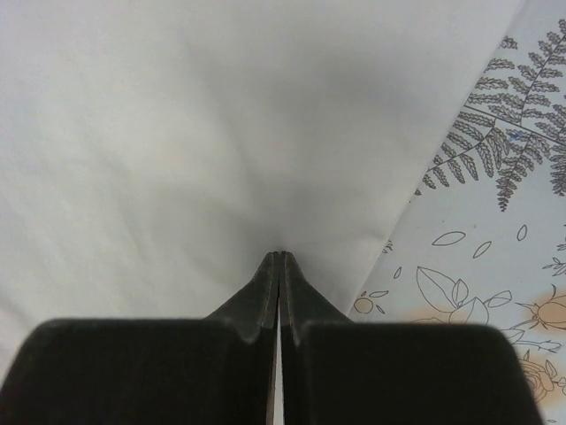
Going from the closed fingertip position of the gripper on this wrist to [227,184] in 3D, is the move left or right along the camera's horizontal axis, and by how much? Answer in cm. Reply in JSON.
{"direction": "left", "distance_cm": 2.1}

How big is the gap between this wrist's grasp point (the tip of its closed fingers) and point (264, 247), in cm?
0.9

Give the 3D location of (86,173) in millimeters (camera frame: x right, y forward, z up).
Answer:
(-87, 153, 19)

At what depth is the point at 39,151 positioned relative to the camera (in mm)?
154

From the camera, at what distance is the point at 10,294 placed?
0.614 feet

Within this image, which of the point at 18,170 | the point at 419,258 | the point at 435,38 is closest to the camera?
the point at 435,38

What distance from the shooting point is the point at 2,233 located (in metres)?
0.173

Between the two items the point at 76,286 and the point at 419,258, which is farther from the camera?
the point at 76,286

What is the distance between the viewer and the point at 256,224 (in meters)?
0.145

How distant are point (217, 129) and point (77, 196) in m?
0.076

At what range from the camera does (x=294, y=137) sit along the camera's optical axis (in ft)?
0.430

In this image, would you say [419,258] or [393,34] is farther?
[419,258]

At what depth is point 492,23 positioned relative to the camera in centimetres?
10.9

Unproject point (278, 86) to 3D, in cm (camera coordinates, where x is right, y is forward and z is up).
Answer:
(-0.2, 12.6, 4.7)

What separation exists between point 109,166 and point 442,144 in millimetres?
135

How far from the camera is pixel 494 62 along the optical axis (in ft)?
0.371

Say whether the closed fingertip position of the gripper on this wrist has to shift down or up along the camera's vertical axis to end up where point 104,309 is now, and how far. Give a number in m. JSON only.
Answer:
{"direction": "down", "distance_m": 0.029}

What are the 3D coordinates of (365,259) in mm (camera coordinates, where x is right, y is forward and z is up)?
(34, 142, -18)

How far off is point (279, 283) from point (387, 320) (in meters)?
0.069

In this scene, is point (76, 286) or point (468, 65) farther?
point (76, 286)

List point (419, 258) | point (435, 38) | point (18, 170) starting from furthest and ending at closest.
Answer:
point (18, 170) → point (419, 258) → point (435, 38)

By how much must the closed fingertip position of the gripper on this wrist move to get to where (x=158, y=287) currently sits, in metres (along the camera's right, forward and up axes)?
(-0.058, 0.017, -0.015)

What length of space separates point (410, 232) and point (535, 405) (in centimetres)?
11.0

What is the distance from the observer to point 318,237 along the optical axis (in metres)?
0.142

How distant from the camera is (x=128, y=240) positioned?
0.160 metres

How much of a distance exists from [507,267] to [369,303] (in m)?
0.056

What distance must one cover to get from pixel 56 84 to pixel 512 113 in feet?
0.573
